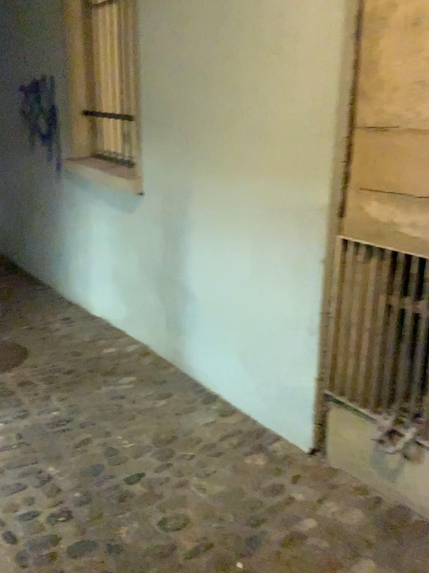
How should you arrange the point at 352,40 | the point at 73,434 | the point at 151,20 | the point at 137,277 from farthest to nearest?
1. the point at 137,277
2. the point at 151,20
3. the point at 73,434
4. the point at 352,40

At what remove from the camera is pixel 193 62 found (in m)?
2.76

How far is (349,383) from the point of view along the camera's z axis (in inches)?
86.4

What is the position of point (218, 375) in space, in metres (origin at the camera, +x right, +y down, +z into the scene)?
(0.02, 0.44, 2.94)

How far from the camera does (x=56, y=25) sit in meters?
4.42

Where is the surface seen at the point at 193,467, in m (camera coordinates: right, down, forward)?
(-0.08, 0.71, 2.36)

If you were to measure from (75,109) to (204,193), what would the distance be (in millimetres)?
2061

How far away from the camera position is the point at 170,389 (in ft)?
10.1

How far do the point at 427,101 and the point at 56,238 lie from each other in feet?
12.3

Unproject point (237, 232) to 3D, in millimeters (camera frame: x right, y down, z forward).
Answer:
(103, -236, 2614)

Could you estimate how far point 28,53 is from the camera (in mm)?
4932

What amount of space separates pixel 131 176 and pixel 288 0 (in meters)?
1.73

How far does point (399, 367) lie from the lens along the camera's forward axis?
6.66 ft

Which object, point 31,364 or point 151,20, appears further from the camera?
point 31,364

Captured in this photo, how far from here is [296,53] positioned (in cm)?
209

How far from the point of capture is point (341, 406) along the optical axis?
2240 mm

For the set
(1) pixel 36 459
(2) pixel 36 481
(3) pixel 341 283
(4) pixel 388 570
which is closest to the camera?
(4) pixel 388 570

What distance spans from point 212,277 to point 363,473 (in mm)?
1140

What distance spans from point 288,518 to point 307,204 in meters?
1.09

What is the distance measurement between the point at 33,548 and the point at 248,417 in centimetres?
111

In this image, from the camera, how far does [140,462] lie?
7.93 ft

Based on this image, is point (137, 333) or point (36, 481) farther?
point (137, 333)

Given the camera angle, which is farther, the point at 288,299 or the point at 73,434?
the point at 73,434
